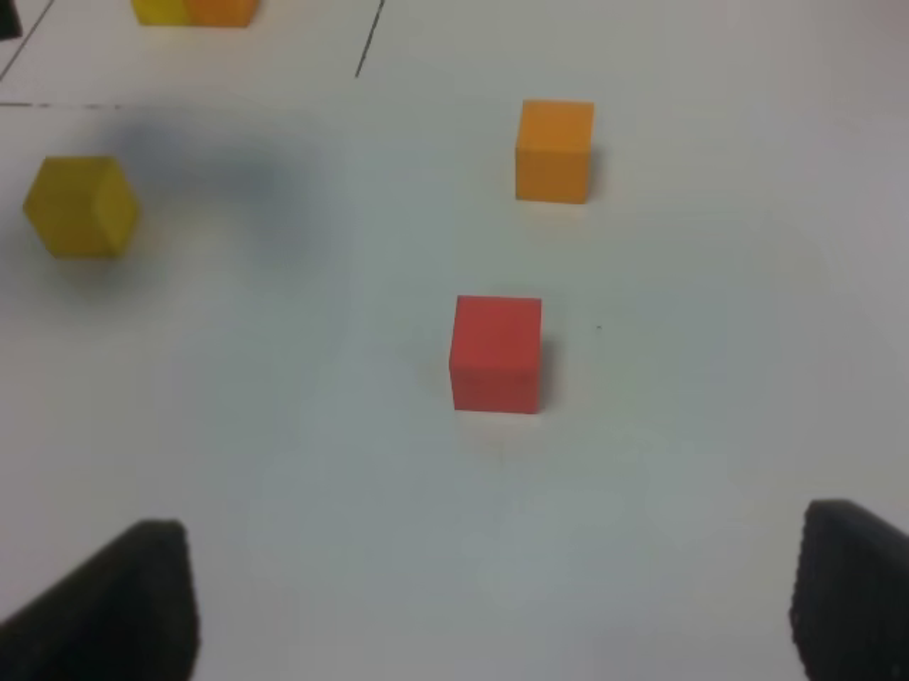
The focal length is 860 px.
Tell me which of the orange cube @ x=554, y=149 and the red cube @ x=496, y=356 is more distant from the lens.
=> The orange cube
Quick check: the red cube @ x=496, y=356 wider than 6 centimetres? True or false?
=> False
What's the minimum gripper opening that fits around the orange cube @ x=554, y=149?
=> 4.0 centimetres
